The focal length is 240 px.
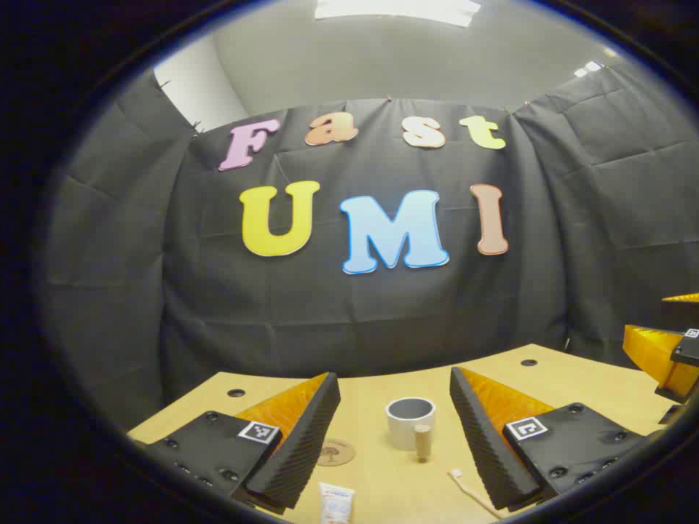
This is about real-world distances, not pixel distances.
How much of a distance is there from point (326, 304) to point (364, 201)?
1.600 feet

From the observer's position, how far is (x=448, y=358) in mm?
812

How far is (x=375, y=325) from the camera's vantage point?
857 mm

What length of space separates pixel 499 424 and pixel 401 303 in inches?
32.41

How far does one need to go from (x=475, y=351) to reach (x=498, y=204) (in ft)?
2.455

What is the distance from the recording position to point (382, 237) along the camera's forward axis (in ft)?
2.936

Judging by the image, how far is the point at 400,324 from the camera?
849mm

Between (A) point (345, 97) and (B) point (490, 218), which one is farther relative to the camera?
(A) point (345, 97)

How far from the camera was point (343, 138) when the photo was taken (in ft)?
3.208

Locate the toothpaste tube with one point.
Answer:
(336, 503)

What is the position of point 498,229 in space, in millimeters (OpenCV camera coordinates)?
(632, -167, 847)

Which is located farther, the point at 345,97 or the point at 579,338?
the point at 345,97

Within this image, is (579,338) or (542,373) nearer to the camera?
(542,373)

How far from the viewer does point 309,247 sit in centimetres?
91.6

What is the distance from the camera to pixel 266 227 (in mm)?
935

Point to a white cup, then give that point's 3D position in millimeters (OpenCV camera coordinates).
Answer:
(410, 421), at (77, 271, 264)

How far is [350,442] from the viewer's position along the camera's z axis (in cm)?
33.6

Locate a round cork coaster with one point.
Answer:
(335,453)

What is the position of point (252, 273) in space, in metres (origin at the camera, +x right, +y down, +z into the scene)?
(-0.408, 0.049, 0.913)

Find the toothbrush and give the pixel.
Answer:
[470,489]

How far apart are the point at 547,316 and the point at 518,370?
0.529 m
